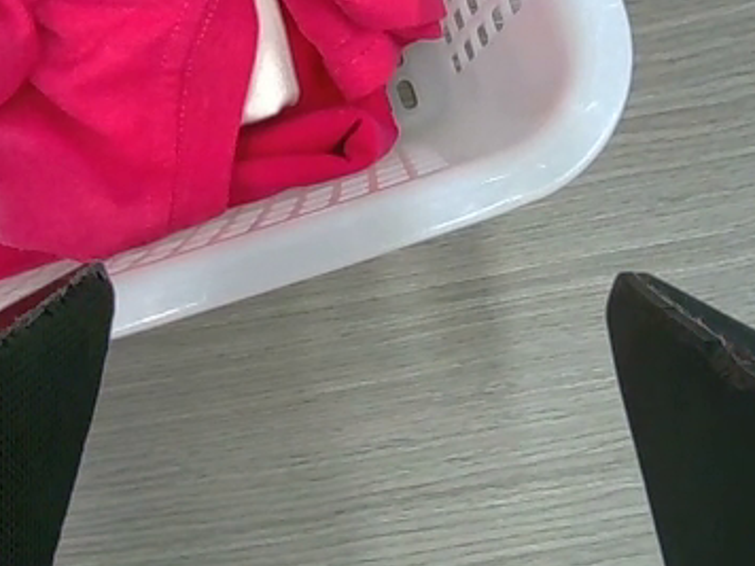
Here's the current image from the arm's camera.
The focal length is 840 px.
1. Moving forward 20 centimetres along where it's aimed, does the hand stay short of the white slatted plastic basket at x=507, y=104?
no
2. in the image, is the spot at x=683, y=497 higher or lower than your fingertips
lower
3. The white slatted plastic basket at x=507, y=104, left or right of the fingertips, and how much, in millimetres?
37 millimetres right
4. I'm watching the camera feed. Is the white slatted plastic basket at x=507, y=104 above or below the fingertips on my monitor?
above
